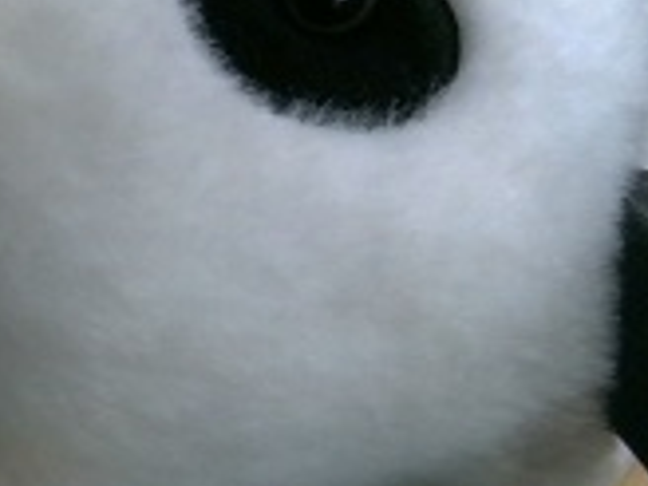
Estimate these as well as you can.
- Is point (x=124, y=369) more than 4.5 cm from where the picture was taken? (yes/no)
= Yes
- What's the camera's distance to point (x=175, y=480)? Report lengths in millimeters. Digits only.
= 79
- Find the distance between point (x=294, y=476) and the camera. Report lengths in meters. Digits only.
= 0.082
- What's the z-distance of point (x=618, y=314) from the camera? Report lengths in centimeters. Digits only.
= 8.7
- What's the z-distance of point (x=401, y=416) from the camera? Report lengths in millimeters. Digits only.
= 88
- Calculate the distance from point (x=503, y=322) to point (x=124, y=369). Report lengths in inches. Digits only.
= 1.5
